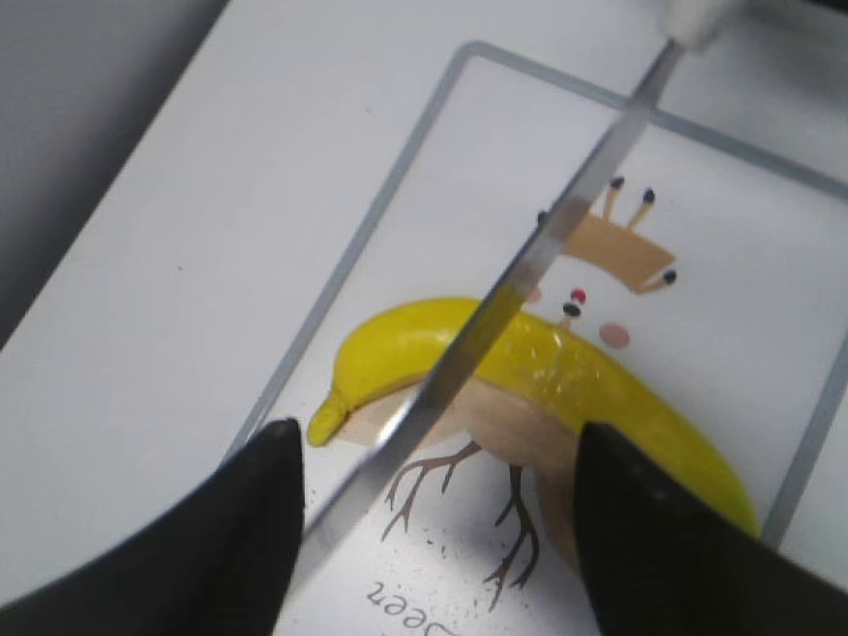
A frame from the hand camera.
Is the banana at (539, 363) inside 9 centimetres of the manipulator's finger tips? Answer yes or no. no
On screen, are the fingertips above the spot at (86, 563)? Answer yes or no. yes
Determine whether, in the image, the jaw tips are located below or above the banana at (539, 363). below
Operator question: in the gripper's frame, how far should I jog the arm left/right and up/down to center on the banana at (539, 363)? right by 4.4 centimetres, down by 4.7 centimetres
